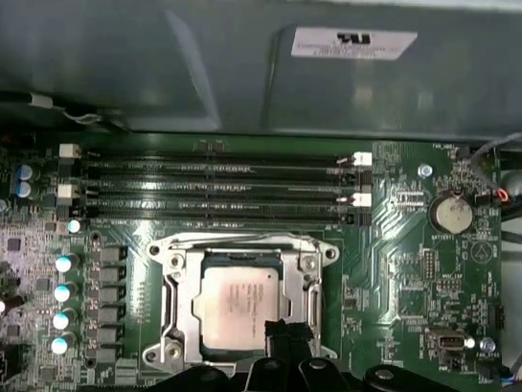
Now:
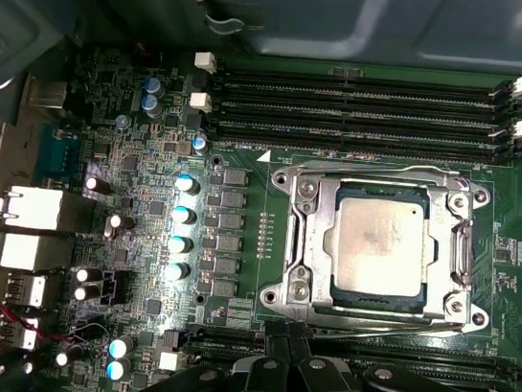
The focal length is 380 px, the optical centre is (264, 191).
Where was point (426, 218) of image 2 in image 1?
[281, 279]
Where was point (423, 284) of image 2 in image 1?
hidden
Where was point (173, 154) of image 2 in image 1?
[54, 233]
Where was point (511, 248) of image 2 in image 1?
[357, 296]
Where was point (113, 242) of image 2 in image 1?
[5, 318]
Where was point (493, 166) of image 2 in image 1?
[343, 225]
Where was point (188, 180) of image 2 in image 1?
[66, 262]
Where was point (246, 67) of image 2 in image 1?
[117, 146]
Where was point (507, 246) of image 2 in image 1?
[353, 295]
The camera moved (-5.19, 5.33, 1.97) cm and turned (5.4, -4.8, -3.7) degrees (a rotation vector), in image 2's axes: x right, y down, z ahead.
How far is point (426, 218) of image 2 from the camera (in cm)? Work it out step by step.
Match in image 1: (281, 279)
Lens distortion: small
Corrected for the turn = (281, 279) rotated by (-5.4, 4.8, 3.7) degrees = (307, 320)
Disparity in x = 307 - 426 = -119 px
Pixels from centre = 307 - 264 = 43 px
Depth = (focal length * move right - pixels from centre * move ahead) / disparity = (380 * (-5.19) - 43 * 1.97) / (-119) = (-1972.2 - 84.71) / (-119) = -2056.91 / (-119) = 17.3 cm
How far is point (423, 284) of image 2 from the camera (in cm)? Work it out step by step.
Match in image 1: hidden, so can't triangulate
Estimated depth: about 16.8 cm
